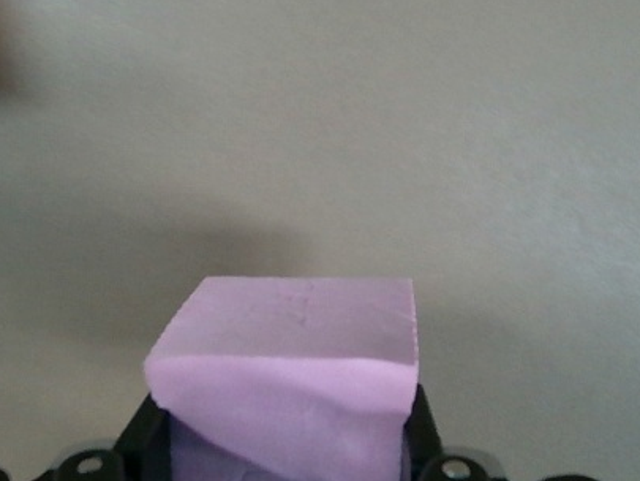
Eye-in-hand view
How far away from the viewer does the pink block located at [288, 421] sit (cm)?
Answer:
Somewhere near 14.1cm.
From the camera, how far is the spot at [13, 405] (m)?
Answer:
Depth: 0.277m.
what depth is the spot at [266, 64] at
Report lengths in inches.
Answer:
10.0in.
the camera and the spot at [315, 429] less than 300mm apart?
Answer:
Yes.
